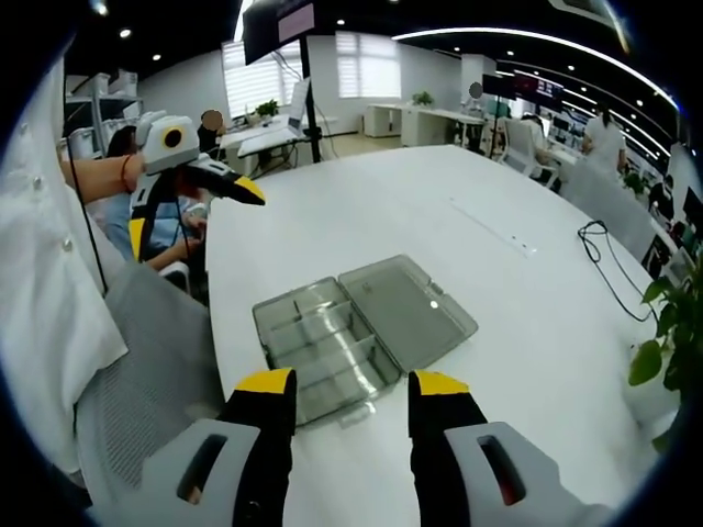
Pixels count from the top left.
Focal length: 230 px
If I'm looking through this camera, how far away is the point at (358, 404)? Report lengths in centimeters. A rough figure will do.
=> The camera is 18 centimeters from the point at (358, 404).
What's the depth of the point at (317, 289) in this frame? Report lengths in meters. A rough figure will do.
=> Roughly 0.30 meters from the viewpoint.
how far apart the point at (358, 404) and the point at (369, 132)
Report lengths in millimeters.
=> They're about 5096 millimeters apart.
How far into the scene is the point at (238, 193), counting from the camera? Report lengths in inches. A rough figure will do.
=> 9 inches or so.
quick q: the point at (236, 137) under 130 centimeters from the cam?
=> no
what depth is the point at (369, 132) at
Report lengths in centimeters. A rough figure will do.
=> About 429 centimeters from the camera.
